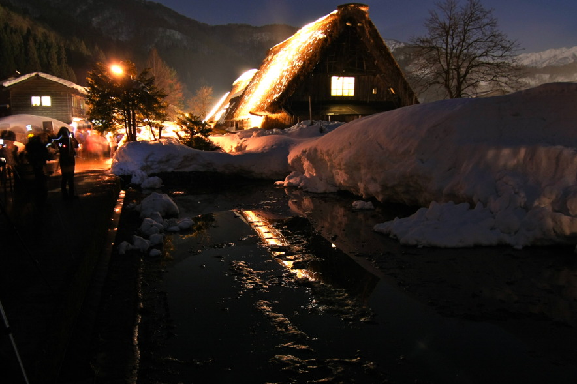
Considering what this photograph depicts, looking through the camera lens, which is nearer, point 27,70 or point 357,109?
point 357,109

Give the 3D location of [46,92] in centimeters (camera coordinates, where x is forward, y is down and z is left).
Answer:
(4160, -998, 2434)

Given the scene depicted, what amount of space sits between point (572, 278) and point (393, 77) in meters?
20.4

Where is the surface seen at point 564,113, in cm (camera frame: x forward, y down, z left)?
(766, -151, -535)

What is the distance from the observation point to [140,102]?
73.5ft

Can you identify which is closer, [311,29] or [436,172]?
[436,172]

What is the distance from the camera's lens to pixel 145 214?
907cm

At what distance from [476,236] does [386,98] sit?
754 inches

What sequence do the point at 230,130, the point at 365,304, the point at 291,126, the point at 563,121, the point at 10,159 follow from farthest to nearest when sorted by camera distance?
the point at 230,130 > the point at 291,126 > the point at 10,159 > the point at 563,121 > the point at 365,304

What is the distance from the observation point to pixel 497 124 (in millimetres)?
8360

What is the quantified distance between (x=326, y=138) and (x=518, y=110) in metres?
5.85

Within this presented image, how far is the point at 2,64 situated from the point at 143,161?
2303 inches

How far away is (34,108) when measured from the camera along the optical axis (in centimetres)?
4165

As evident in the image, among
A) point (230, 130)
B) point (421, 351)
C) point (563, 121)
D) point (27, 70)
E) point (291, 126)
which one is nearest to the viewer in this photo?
point (421, 351)

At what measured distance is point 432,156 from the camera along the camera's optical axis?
8.83m

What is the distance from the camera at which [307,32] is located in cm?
2528

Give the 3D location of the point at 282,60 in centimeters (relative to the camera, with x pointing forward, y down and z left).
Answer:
(2504, -812, 34)

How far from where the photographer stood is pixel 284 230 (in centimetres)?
828

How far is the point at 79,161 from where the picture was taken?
23.7 metres

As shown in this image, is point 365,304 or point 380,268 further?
point 380,268

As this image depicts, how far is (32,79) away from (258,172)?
120 feet

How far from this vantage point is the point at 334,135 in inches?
495

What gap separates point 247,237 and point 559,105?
6.66 metres
